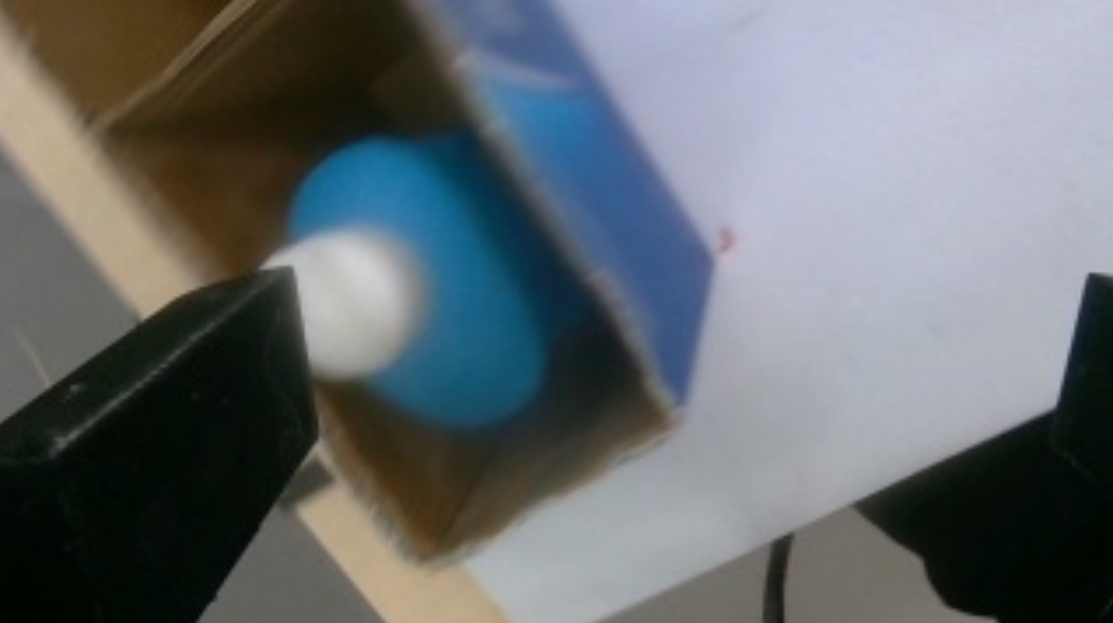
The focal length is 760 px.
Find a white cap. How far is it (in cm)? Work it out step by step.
Pixel: (362, 278)
Edge pixels: (330, 232), (385, 365)
Span in the image = sqrt((385 - 330)**2 + (365 - 232)**2) = 144 px
True span ~ 3.2 cm
Distance = focal length * true span / span in the image = 760 * 3.2 / 144 = 16.9 cm
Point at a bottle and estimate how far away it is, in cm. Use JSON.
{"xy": [442, 295], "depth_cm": 18.1}
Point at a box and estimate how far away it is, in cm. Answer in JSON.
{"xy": [264, 1], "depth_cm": 19.2}
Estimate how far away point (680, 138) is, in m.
0.336
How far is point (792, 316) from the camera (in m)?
0.350
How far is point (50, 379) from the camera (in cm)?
126.9
